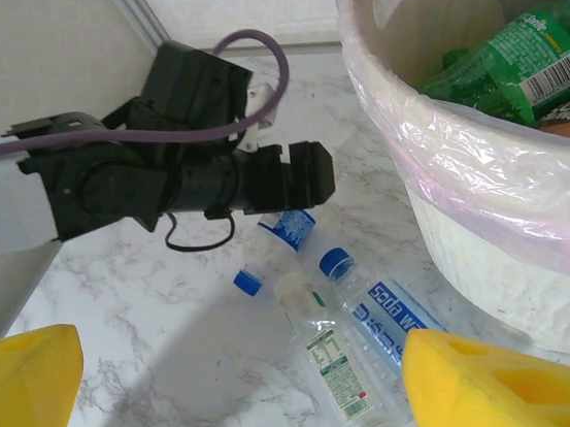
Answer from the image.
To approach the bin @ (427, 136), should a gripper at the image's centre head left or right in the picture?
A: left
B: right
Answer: B: right
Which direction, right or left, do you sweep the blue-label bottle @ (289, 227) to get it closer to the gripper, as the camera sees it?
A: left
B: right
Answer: A: left
